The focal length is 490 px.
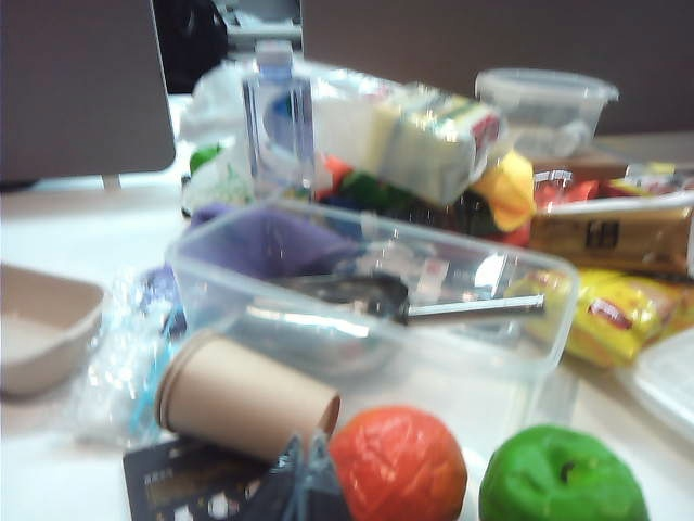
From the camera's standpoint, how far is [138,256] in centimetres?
56.8

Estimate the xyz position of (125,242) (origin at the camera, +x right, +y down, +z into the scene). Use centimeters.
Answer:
(-28.0, -2.3, 59.9)

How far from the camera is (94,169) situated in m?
0.733

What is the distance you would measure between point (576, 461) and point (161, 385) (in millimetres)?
236

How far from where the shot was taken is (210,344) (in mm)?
321

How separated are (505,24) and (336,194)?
407 millimetres

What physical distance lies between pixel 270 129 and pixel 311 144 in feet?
0.138

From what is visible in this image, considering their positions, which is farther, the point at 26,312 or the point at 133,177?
the point at 133,177

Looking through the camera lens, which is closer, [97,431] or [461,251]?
[97,431]

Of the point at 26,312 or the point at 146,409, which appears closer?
the point at 146,409

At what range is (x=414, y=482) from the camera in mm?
239

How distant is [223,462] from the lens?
318mm

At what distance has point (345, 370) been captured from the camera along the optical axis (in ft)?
1.179

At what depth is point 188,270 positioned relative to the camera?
0.350 metres

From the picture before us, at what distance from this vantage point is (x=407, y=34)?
72.6cm

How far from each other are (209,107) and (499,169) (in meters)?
0.297

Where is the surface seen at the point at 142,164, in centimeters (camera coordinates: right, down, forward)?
(-32.2, -14.7, 74.5)

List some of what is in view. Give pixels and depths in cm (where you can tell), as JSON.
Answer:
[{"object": "metal ice scoop", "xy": [467, 310], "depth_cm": 35.5}, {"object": "transparent plastic box", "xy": [542, 338]}]
